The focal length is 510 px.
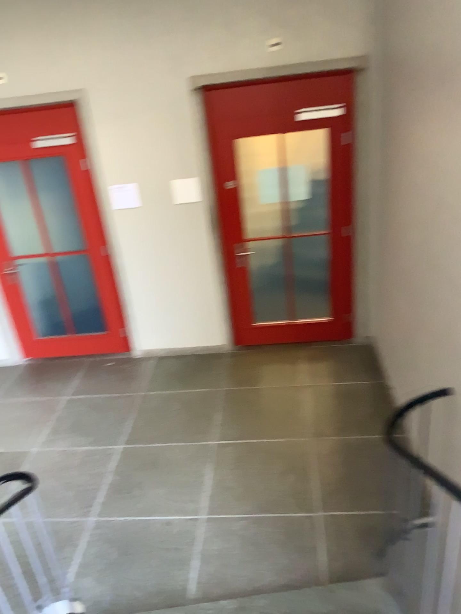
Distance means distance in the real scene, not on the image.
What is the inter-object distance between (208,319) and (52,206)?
1.75 metres

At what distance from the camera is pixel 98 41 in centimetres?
389

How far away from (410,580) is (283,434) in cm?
129

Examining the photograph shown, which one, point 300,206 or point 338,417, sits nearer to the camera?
point 338,417

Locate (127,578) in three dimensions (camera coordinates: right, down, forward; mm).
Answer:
(-588, 1541, 2877)

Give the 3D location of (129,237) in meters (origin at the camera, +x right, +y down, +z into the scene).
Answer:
(-0.91, -0.61, 4.57)

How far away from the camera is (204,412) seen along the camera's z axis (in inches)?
164

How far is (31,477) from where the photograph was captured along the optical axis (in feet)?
7.97

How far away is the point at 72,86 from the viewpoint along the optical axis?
4051mm

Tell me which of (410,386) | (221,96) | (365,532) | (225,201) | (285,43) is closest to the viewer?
(365,532)

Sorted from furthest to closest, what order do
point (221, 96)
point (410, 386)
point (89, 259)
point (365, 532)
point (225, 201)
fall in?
point (89, 259) > point (225, 201) > point (221, 96) > point (410, 386) > point (365, 532)

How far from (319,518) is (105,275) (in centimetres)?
288

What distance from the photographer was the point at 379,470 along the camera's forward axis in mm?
3383

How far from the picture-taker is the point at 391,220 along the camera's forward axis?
3.66 meters

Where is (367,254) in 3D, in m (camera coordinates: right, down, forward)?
(1.19, -0.45, 4.46)

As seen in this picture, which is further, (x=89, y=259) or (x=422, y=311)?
(x=89, y=259)

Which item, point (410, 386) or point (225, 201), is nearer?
point (410, 386)

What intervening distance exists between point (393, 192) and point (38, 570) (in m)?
3.23

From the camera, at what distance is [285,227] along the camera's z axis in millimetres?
4539

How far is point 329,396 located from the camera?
13.7ft

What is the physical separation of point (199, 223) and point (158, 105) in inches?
39.7

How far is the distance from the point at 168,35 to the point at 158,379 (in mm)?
2838

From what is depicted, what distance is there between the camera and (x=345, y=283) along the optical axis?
4.68 metres
